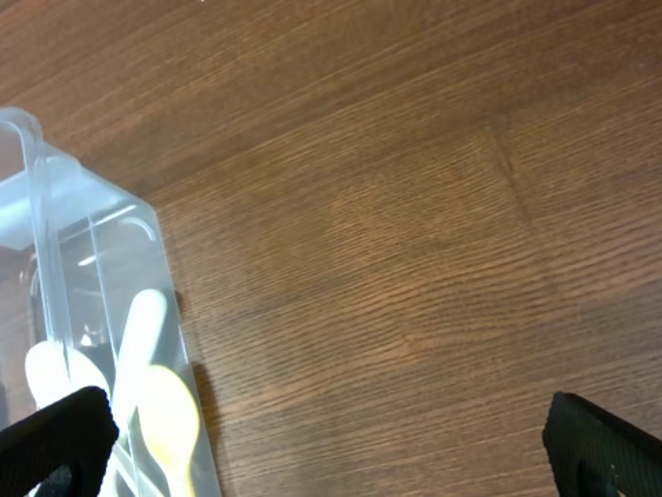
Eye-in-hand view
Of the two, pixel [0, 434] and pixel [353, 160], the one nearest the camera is pixel [0, 434].
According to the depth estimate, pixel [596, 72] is 0.23 metres from the camera.
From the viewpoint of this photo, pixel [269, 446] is 0.23 metres away.
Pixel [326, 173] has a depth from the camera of 0.26 metres.
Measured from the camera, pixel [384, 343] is 0.23 metres away.
